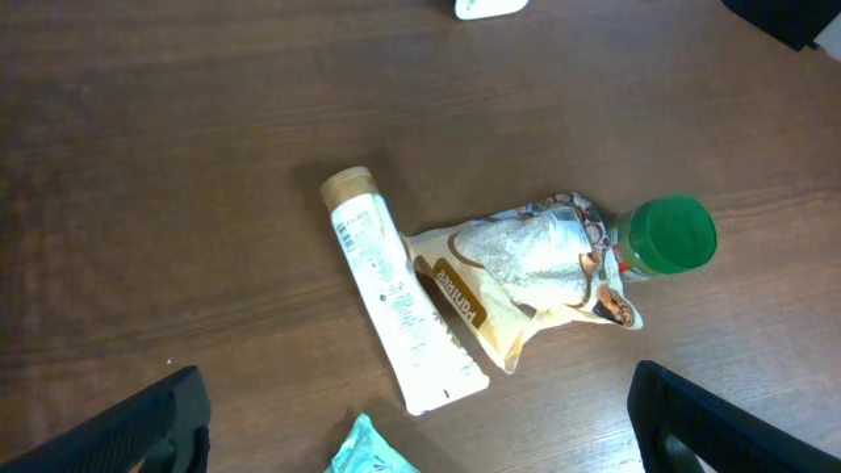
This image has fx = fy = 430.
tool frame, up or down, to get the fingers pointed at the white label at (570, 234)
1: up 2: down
2: down
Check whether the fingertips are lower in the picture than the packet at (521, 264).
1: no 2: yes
2: yes
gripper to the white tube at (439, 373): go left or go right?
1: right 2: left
1: right
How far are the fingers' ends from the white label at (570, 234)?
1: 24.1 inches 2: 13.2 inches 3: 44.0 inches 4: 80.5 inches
2: 13.2 inches
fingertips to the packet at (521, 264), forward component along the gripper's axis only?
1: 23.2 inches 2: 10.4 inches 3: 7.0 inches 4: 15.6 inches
2: 10.4 inches
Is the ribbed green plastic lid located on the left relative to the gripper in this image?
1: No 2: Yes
1: No
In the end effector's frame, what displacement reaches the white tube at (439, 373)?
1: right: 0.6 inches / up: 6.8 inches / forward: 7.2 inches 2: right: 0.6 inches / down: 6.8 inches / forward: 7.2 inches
2: right: 0.6 inches / down: 6.8 inches / forward: 7.2 inches
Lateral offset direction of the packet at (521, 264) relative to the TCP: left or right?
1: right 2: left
1: right
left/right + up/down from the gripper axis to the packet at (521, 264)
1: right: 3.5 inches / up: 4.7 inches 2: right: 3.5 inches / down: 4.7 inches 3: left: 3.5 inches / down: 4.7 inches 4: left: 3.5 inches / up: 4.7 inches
2: right: 3.5 inches / down: 4.7 inches
